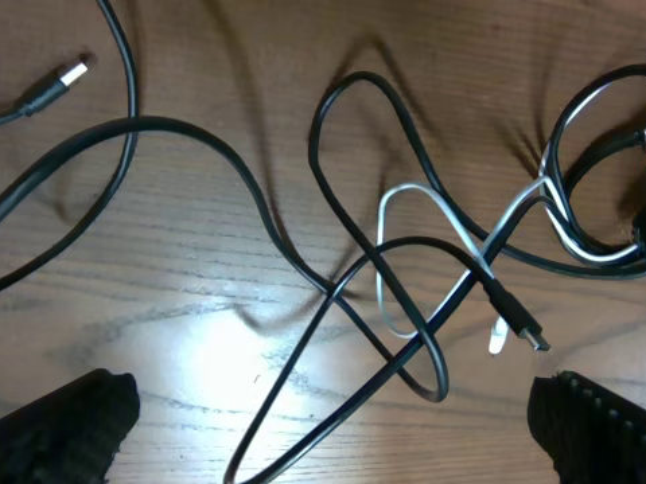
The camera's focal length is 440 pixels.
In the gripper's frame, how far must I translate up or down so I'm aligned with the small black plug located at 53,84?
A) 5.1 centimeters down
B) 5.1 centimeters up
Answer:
B
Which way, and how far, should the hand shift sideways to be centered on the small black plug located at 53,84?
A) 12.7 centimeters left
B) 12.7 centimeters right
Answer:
A
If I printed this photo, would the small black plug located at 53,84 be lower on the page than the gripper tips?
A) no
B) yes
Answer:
A
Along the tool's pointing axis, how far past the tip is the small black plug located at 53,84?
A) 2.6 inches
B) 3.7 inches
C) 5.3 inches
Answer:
C
